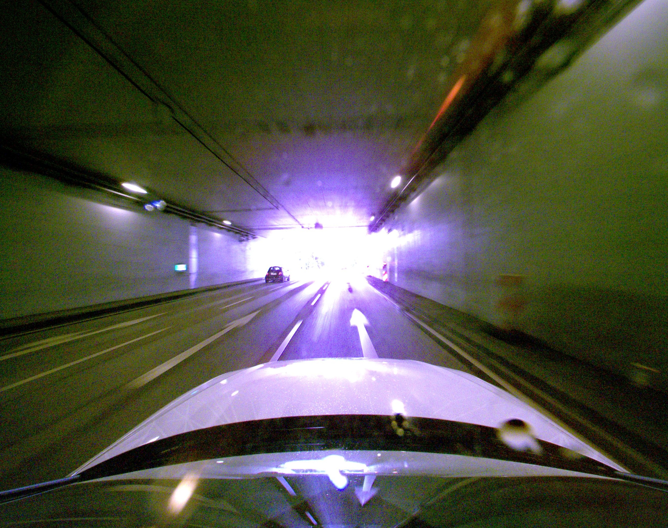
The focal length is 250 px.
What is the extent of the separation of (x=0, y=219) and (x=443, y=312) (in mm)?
12257

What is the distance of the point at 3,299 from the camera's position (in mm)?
6791

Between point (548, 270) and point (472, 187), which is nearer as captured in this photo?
point (548, 270)

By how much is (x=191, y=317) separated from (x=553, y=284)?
28.5ft

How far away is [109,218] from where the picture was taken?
33.1ft

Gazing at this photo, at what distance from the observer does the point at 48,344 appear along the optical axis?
5.20 meters

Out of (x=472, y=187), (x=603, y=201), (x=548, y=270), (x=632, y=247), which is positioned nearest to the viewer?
(x=632, y=247)

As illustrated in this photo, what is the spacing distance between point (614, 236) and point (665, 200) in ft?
1.84

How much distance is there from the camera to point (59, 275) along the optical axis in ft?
27.0

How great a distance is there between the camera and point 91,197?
9.42m

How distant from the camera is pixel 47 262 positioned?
7.88 m

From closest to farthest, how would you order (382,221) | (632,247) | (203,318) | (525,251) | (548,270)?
(632,247) → (548,270) → (525,251) → (203,318) → (382,221)

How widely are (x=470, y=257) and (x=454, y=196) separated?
190 centimetres

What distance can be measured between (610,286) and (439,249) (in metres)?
5.31

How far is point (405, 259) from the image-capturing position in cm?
1296

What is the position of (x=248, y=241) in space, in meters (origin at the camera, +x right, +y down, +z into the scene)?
(-9.16, -2.06, 25.33)

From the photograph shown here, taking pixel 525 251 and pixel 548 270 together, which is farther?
pixel 525 251

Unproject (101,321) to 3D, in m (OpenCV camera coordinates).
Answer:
(-7.01, 1.71, 7.38)

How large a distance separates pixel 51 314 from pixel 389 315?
1056 centimetres

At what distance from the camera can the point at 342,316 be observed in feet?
23.8

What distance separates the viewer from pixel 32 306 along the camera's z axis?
7442 mm

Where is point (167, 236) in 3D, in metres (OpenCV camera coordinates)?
(-9.22, -1.39, 13.48)

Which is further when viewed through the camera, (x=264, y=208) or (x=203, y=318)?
(x=264, y=208)
